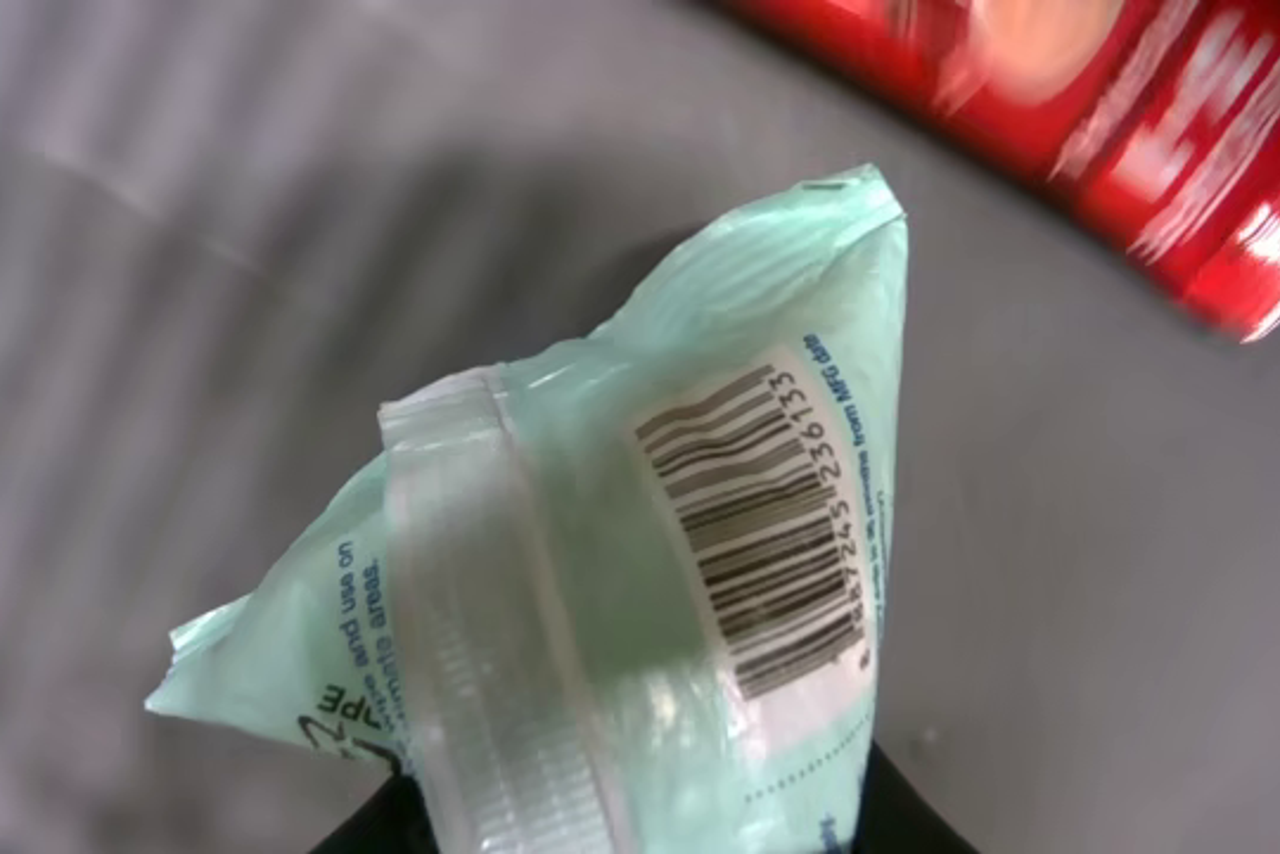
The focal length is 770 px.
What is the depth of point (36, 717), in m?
0.11
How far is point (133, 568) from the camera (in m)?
0.11
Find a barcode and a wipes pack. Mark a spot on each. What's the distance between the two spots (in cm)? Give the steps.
Barcode: pixel (738, 451), depth ~ 6.5 cm
Wipes pack: pixel (560, 625), depth ~ 6.1 cm
Difference across the image ~ 2.0 cm
Depth difference = 6.5 - 6.1 = 0.4 cm
Distance = sqrt(difference across the image**2 + depth difference**2) = sqrt(2.0**2 + 0.4**2) = 2.0 cm
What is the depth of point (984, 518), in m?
0.12
